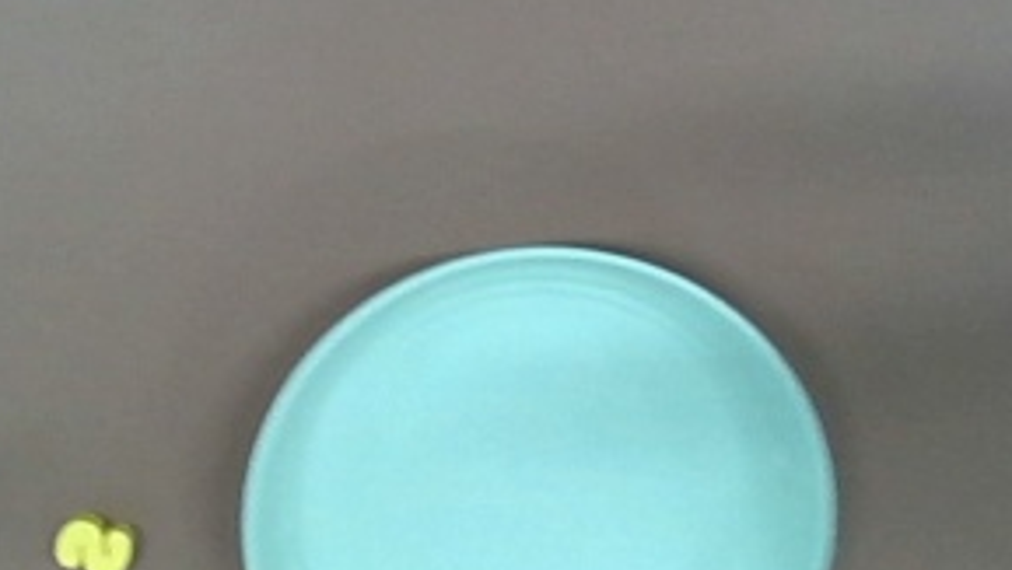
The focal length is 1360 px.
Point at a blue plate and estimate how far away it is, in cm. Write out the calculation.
Pixel: (541, 491)
Edges: (243, 521), (831, 521)
Span in pixels = 831 − 243 = 588 px
Actual span ≈ 19.9 cm
Distance from the camera = focal length × actual span ÷ span in pixels = 1360 × 19.9 ÷ 588 = 46.0 cm
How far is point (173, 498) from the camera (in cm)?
47.6
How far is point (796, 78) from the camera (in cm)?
45.1
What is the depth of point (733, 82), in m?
0.45
